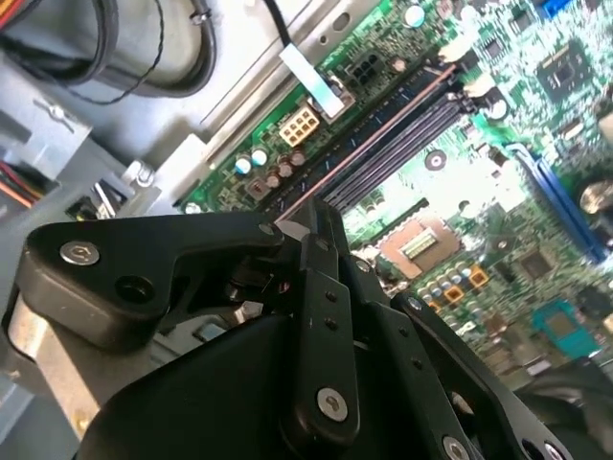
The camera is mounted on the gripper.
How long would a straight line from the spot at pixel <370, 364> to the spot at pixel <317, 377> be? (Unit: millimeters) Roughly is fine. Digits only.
23
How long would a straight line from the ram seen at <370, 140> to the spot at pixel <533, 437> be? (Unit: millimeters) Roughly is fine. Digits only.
122
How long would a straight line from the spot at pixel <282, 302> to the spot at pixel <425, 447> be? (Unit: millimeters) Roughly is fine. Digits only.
51
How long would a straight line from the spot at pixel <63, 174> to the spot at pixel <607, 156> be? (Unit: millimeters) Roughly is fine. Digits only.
281
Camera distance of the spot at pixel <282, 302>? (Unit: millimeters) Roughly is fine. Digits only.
102
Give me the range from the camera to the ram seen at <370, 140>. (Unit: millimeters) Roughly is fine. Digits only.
166
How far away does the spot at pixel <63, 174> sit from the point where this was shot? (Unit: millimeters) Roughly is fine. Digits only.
172
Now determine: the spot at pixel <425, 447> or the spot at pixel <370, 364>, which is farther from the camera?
spot at pixel <370, 364>
